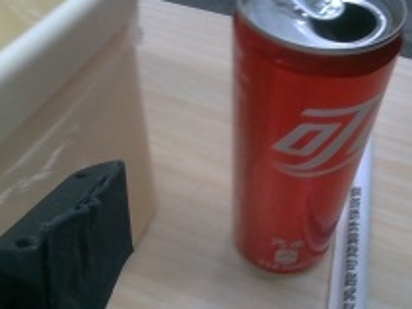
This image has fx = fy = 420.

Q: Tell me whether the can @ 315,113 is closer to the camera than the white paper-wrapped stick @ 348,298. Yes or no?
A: Yes
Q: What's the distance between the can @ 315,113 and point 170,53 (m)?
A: About 0.243 metres
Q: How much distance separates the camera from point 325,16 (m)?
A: About 0.128 metres
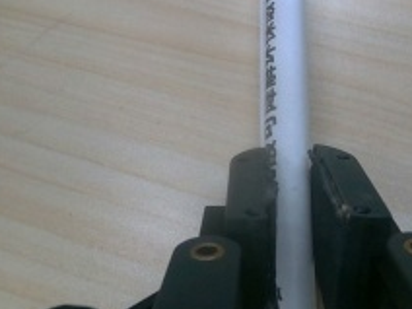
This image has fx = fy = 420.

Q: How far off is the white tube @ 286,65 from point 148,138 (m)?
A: About 0.049 metres
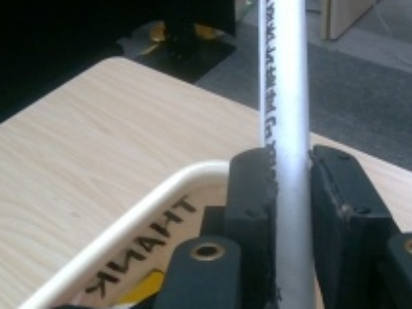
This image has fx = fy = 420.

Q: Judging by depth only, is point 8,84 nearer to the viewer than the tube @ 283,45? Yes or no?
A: No
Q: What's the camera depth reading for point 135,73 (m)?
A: About 0.547 metres
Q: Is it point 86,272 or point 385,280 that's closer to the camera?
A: Point 385,280
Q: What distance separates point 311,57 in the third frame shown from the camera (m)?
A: About 1.577 metres
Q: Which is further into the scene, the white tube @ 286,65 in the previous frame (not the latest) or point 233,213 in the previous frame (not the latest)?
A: The white tube @ 286,65 in the previous frame (not the latest)
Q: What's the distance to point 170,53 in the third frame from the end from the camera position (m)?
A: About 0.355 metres
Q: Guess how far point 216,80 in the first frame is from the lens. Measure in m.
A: About 0.330 metres
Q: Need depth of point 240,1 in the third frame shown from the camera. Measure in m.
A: About 1.897 metres
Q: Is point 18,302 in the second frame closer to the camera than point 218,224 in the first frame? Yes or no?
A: Yes
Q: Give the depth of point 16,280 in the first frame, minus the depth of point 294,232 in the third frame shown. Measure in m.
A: -0.021 metres
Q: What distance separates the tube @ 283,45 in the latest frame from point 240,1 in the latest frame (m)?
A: About 1.913 metres
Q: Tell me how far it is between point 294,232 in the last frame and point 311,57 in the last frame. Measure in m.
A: About 1.588 metres
